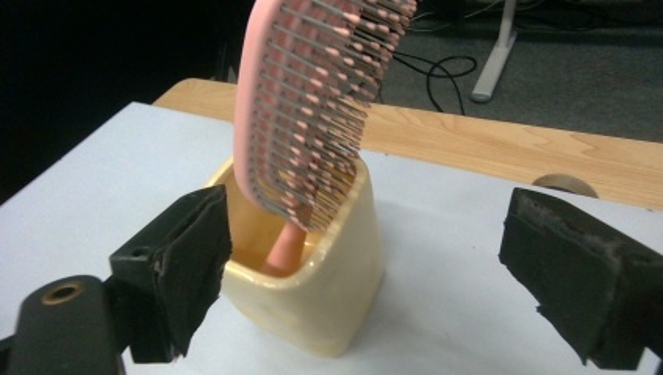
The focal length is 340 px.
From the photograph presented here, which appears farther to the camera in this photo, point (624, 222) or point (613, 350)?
point (624, 222)

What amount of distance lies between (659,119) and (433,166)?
1205 millimetres

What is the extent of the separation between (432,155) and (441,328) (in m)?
0.176

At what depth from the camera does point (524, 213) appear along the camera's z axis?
86 millimetres

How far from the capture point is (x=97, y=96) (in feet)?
3.382

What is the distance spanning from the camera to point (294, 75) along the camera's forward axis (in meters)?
0.111

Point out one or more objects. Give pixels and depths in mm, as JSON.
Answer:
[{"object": "cup", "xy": [313, 288], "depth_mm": 145}]

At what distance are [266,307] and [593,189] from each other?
0.275 meters

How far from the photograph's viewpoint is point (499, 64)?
1319 mm

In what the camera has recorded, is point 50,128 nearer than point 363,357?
No

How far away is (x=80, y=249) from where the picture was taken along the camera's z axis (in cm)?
32.3

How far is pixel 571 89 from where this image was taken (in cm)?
120.5

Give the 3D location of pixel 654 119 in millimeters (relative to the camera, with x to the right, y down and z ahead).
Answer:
(1010, -213, 1051)

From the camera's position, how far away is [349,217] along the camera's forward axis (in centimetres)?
15.6

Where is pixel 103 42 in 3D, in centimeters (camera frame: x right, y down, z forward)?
(-67.3, -43.2, 100.2)

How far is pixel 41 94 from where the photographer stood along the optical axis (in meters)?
0.897

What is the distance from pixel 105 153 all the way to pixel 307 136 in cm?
39.8

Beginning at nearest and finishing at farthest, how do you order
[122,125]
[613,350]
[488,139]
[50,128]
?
[613,350] → [488,139] → [122,125] → [50,128]
